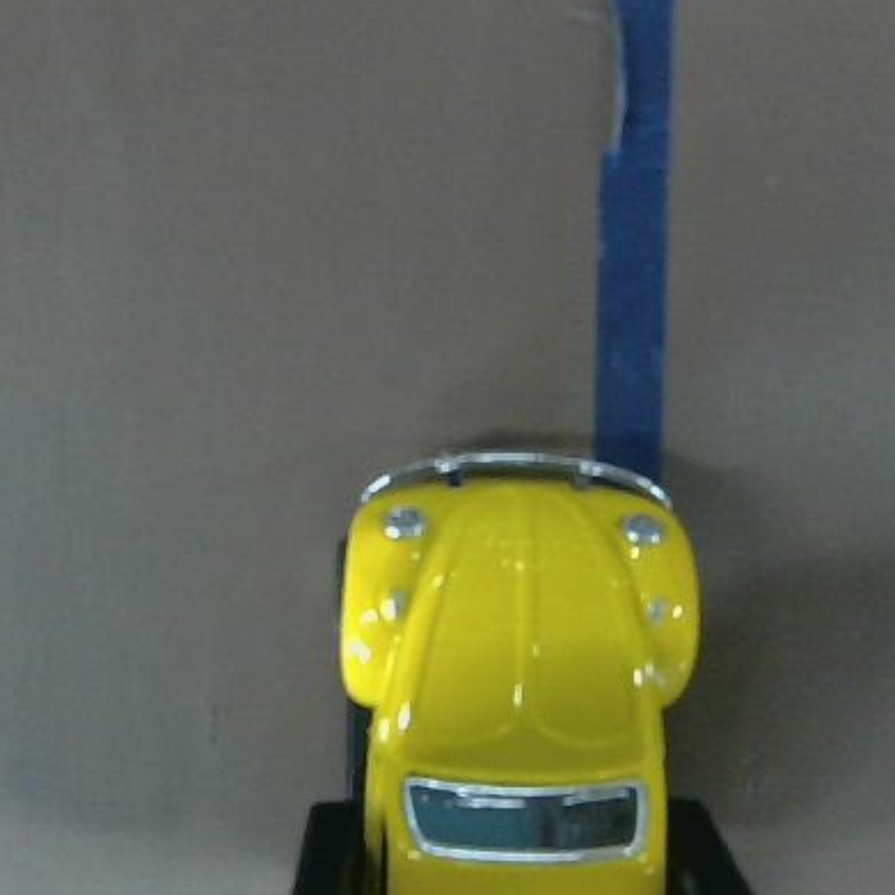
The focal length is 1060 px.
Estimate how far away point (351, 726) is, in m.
0.160
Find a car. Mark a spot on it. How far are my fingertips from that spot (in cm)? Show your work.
Where the fingertips would meet: at (505, 865), depth ≈ 16.0 cm
Car: at (520, 619), depth ≈ 12.8 cm
Forward = object depth - fingertip depth = 12.8 - 16.0 = -3.2 cm
Right of the fingertips ≈ -0.1 cm
Down from the fingertips ≈ -4.1 cm
Distance = √(forward² + right² + down²) = √((-3.2)² + (-0.1)² + (-4.1)²) = 5.2 cm
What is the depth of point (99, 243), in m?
0.151
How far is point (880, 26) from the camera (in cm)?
14.8
